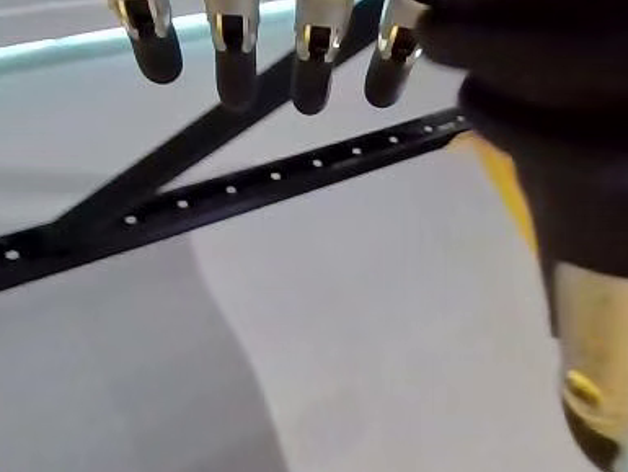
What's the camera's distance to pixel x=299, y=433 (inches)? 25.3 in or so.
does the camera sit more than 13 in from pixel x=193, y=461 yes
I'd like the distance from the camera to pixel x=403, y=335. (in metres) About 0.727 m from the camera.
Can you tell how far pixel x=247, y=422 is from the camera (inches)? It's roughly 24.8 in from the lens.
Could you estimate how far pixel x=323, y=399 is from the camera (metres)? Maybe 0.665 m.
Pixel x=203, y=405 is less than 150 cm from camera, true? yes
